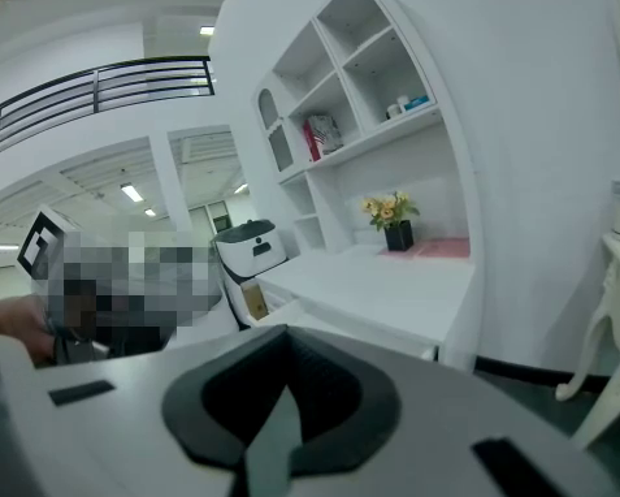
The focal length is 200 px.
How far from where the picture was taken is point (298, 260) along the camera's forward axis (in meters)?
1.246

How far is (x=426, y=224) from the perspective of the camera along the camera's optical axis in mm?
880

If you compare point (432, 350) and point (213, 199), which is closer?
point (432, 350)

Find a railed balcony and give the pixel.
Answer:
(81, 91)

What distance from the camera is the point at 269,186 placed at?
1.814m

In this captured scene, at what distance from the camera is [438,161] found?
2.399 ft

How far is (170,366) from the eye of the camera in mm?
56

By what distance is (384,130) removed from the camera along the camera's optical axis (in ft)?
2.068

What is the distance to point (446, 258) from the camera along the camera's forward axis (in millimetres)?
664

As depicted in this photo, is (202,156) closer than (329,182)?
No

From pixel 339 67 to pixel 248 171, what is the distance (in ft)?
5.475

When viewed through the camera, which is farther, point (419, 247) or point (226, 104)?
point (226, 104)

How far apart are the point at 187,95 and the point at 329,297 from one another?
295.3 centimetres

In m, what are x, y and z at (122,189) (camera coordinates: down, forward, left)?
(-0.909, 2.256, 2.984)

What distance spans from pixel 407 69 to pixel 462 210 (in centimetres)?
64.4

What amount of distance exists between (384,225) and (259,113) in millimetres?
1068

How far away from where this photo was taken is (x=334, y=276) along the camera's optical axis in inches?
33.72

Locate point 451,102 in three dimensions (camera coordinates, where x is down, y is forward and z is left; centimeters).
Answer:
(-43.3, 44.5, -44.6)
